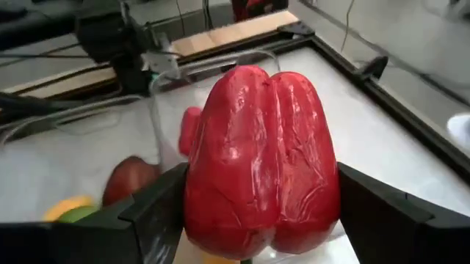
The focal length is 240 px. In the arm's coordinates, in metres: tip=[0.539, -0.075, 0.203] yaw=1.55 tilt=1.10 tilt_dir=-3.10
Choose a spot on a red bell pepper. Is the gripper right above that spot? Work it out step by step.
Red bell pepper: at (261, 158)
Spot straight below the gripper: (260, 172)
Gap right in the picture ~ 0.000 m
Gap up in the picture ~ -0.010 m, ignoring height (the point only appears above the landing spot because of the viewpoint)
Picture right, in the arm's axes = (cos(yaw), sin(yaw)) = (cos(1.55), sin(1.55)) = (0.021, 1.000)
Picture up, in the arm's axes = (-sin(yaw), cos(yaw)) = (-1.000, 0.021)
Move = gap right * picture right + gap up * picture up = 0.000 * (0.021, 1.000) + (-0.010) * (-1.000, 0.021) = (0.010, 0.000) m
New position = tip + move = (0.539, -0.075) + (0.010, 0.000) = (0.549, -0.075) m
Length of the move = sqrt(0.010**2 + 0.000**2) = 0.010 m
Lined up (within 0.02 m)? 0.010 < 0.02, so yes
